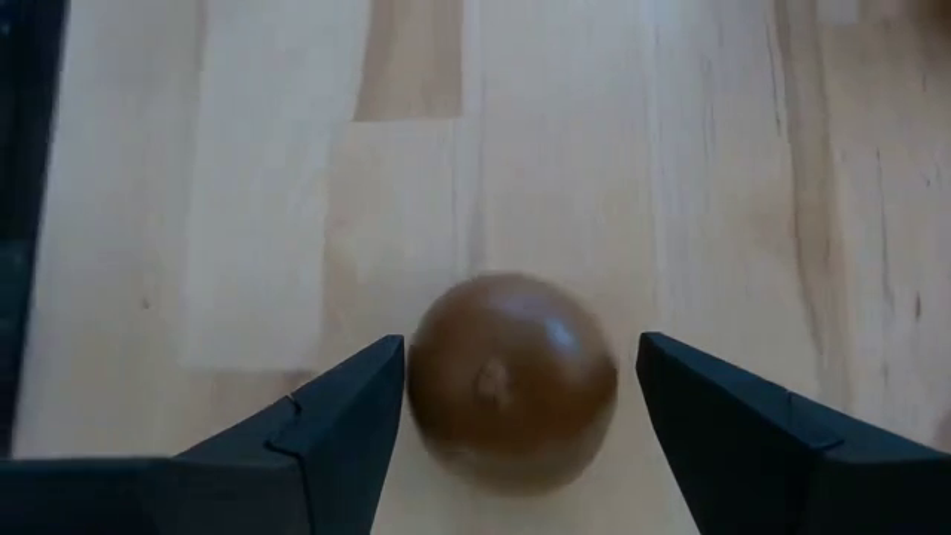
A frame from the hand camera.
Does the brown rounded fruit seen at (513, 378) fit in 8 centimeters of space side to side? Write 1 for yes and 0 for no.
1

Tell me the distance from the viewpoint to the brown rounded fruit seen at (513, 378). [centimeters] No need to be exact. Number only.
9

